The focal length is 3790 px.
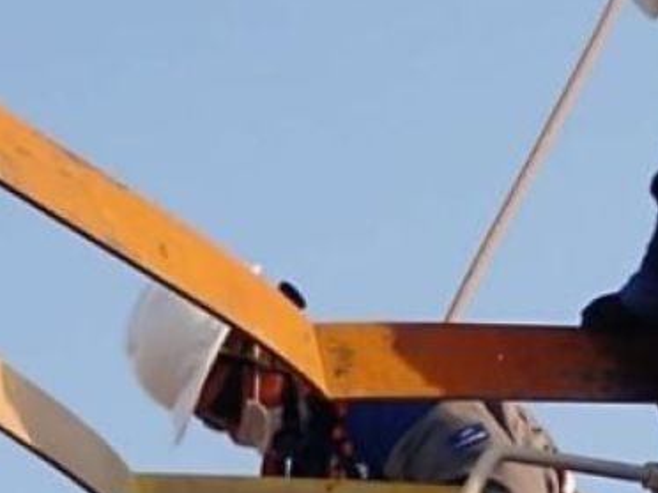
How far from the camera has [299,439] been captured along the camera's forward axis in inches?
294

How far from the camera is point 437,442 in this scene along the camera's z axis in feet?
22.3

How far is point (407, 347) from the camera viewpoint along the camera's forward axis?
5.08 metres

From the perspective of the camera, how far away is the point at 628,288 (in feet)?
16.3

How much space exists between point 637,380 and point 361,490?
0.42m

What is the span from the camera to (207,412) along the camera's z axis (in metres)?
8.10

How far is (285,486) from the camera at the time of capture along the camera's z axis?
16.6 feet

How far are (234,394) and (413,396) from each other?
313cm

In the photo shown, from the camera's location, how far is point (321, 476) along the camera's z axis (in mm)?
7222

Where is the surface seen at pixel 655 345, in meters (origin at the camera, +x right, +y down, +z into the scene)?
(0.43, 0.13, 4.96)

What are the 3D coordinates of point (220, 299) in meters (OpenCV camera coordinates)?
(-0.14, 0.07, 4.92)

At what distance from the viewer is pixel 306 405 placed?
24.7 ft

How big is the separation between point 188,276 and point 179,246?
41 mm

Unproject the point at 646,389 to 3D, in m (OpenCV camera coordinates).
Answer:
(0.42, 0.19, 4.95)

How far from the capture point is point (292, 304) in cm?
509

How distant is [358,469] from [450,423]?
303 millimetres
